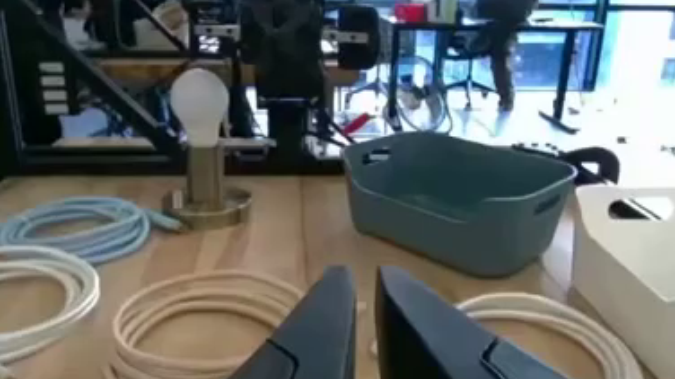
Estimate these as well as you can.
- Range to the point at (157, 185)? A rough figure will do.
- Roughly 28 inches.
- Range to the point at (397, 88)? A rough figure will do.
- Roughly 150 inches.
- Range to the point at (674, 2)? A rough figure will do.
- Roughly 152 inches.
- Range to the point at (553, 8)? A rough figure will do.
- Roughly 153 inches.
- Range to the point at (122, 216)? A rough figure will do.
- Roughly 23 inches.
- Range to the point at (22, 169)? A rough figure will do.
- Roughly 29 inches.
